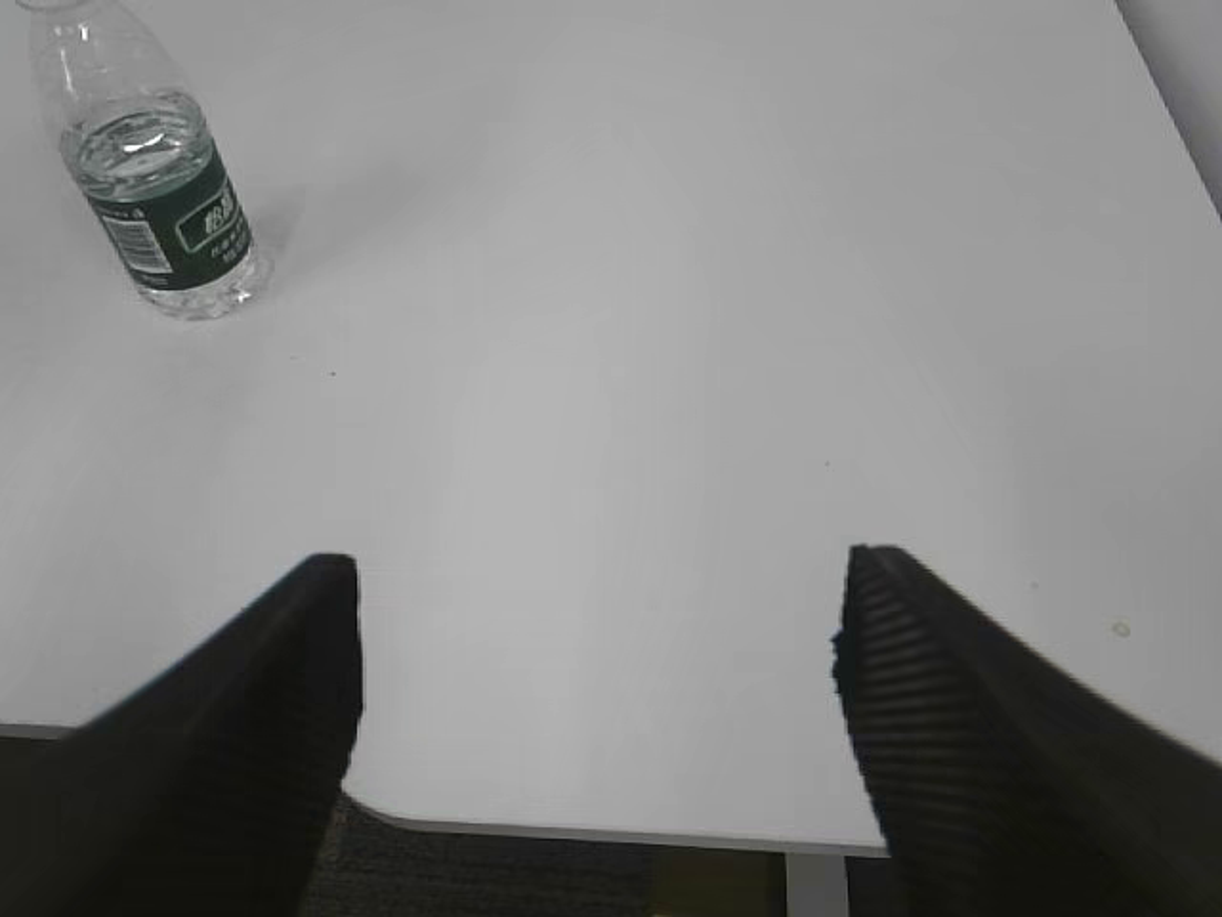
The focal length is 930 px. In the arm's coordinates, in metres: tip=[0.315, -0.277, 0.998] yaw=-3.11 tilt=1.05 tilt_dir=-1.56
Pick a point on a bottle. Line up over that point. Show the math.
Bottle: pixel (121, 109)
Spot straight below the gripper: (572, 915)
Error right in the picture ~ -0.180 m
Error up in the picture ~ 0.269 m
Picture right, in the arm's axes = (cos(yaw), sin(yaw)) = (cos(-3.11), sin(-3.11)) = (-1.000, -0.032)
Picture up, in the arm's axes = (-sin(yaw), cos(yaw)) = (0.032, -1.000)
Move = error right * picture right + error up * picture up = -0.180 * (-1.000, -0.032) + 0.269 * (0.032, -1.000) = (0.189, -0.263) m
New position = tip + move = (0.315, -0.277) + (0.189, -0.263) = (0.504, -0.540) m
Length of the move = sqrt(0.189**2 + (-0.263)**2) = 0.324 m
Already lined up (within 0.02 m)? 0.324 >= 0.02, so no
